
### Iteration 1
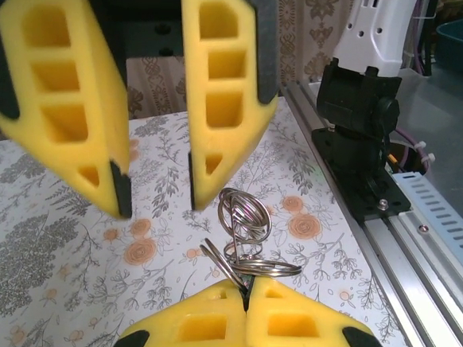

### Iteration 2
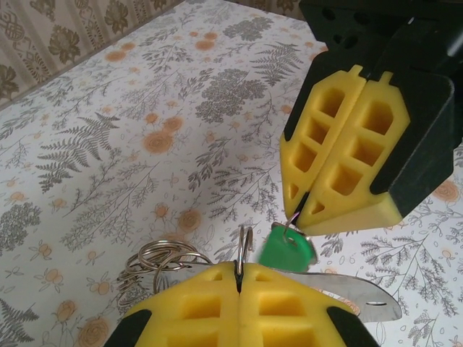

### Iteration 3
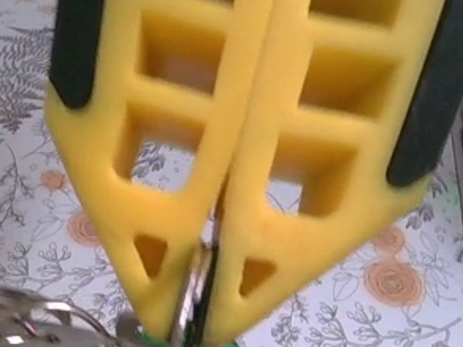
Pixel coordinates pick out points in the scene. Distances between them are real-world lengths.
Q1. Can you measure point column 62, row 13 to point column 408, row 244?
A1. About 394 millimeters, straight-line.

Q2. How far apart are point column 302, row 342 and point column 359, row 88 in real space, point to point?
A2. Roughly 305 millimeters.

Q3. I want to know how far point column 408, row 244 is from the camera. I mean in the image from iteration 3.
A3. 438 millimeters from the camera.

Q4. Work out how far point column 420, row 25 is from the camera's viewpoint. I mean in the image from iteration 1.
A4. Roughly 607 millimeters.

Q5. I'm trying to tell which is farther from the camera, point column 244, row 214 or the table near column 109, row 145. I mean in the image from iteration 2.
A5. The table near column 109, row 145, by depth.

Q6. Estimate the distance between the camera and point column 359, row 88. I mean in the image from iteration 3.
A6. Roughly 86 millimeters from the viewpoint.

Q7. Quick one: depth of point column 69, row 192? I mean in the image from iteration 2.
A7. I'd estimate 367 millimeters.

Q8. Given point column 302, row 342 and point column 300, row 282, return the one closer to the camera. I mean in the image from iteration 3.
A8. Pretty sure it's point column 300, row 282.

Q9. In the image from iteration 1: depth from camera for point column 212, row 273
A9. Estimated at 341 millimeters.

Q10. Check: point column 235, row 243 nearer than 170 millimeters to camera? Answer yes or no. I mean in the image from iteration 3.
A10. yes

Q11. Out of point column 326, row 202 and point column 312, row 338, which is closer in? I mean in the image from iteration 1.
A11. point column 312, row 338

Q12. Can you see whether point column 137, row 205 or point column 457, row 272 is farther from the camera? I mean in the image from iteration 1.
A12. Point column 137, row 205 sits farther back.

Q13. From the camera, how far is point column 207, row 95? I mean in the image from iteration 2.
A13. The camera is 489 millimeters from point column 207, row 95.

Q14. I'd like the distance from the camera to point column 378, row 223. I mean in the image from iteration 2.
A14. Somewhere near 105 millimeters.

